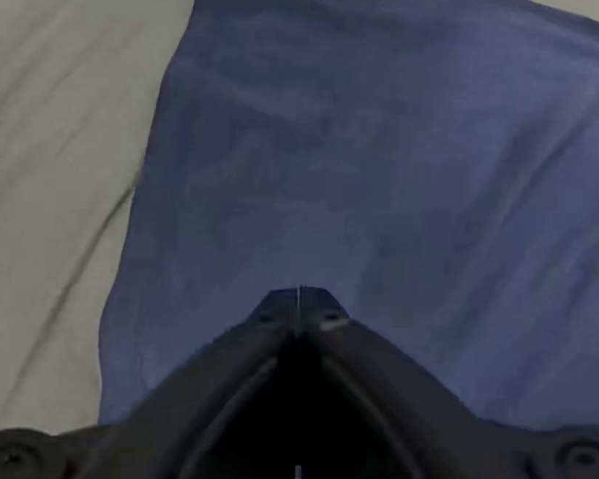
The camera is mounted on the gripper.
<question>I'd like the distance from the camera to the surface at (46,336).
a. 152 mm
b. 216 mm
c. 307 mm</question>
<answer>a.</answer>
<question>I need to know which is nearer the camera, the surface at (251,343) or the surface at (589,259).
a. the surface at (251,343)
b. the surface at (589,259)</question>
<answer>a.</answer>
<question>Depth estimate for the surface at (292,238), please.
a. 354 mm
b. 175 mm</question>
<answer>b.</answer>
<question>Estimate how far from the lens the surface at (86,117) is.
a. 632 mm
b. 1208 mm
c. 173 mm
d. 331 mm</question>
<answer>c.</answer>
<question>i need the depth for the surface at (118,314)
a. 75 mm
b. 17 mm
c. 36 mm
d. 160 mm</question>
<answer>d.</answer>
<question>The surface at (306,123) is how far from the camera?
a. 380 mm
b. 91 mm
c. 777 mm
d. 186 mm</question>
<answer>d.</answer>
